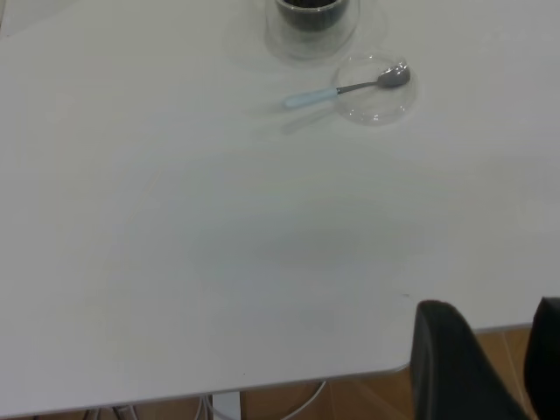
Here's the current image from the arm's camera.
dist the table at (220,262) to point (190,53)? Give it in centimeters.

25.5

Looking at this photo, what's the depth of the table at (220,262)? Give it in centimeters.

49.2

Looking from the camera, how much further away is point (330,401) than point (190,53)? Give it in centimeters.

64.9

